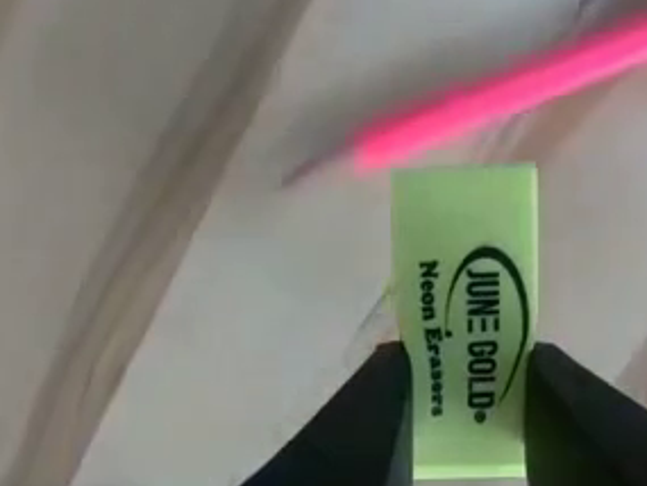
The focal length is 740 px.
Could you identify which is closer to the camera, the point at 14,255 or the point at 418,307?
the point at 418,307

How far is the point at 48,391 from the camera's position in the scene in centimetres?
14.8

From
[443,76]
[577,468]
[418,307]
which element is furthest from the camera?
[443,76]

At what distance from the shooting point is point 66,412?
5.86 inches

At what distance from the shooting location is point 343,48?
12.7cm

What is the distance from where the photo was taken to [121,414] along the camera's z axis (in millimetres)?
148

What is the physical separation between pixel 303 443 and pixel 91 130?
8.2 centimetres

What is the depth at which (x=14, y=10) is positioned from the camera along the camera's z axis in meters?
0.129

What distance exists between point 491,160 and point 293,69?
3.8cm

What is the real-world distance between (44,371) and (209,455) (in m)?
0.036

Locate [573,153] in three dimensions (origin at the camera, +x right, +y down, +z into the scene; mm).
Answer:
(45, -16, 130)

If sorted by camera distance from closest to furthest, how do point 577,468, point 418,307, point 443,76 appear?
point 577,468 → point 418,307 → point 443,76

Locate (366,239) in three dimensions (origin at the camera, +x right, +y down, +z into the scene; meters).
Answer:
(0.008, -0.001, 0.136)

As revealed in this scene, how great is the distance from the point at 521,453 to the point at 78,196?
88 millimetres

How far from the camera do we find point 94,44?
130mm

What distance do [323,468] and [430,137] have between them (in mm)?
76

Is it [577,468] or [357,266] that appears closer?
[577,468]

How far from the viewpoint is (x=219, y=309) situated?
14.2cm

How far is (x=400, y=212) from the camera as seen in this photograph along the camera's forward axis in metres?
0.096

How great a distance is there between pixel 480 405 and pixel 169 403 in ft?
0.232

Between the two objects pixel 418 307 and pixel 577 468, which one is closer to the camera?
pixel 577 468

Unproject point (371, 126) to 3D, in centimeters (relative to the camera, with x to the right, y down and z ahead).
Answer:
(0.9, -2.1, 13.0)

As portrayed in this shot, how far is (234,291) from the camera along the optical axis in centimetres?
14.0
